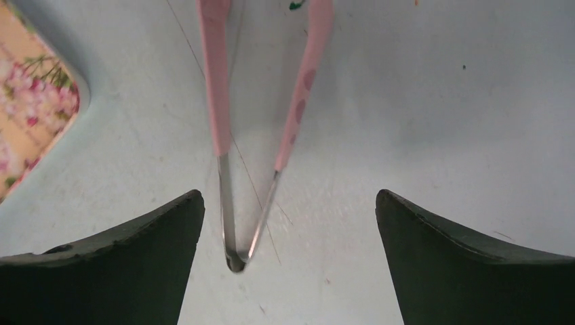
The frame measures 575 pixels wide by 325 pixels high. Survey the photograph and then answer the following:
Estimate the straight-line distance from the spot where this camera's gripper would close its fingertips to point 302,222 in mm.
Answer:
56

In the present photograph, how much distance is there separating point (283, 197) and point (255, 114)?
58mm

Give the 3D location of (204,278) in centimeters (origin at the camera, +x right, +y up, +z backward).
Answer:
(-6.6, -9.0, -22.5)

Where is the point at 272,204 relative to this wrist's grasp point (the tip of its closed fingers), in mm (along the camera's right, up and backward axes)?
(-11, -11, -50)

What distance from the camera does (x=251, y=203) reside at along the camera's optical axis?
20.1cm

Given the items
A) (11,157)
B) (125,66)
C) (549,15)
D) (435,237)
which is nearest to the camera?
(435,237)

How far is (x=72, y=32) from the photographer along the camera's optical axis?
0.598 ft

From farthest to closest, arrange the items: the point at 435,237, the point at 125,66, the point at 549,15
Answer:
the point at 125,66
the point at 549,15
the point at 435,237

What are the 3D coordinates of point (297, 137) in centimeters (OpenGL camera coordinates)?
(0.5, 1.6, -18.3)

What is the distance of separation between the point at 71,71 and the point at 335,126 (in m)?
0.165

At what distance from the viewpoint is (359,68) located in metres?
0.167

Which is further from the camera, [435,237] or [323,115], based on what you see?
[323,115]

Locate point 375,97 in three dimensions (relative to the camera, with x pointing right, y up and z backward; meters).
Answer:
(0.050, 0.038, -0.170)

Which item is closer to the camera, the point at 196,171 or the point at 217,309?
the point at 196,171

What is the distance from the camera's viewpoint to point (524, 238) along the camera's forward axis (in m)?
0.183

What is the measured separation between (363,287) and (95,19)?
0.250 metres

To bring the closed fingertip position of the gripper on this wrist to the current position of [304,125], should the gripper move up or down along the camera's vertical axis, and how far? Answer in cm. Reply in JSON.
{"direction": "up", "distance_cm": 4.1}

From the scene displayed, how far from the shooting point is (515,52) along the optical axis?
0.505ft

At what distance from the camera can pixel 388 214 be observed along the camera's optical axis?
130mm

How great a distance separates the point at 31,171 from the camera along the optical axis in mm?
200

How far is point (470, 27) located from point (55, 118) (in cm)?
26.4

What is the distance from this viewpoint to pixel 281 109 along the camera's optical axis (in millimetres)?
180

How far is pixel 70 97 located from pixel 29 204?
3.99 inches

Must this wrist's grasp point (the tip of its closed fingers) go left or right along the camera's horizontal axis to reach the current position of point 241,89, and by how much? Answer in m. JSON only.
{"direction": "left", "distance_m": 0.029}

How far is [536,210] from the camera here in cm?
17.7

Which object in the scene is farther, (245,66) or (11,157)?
(11,157)

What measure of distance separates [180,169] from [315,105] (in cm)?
10.2
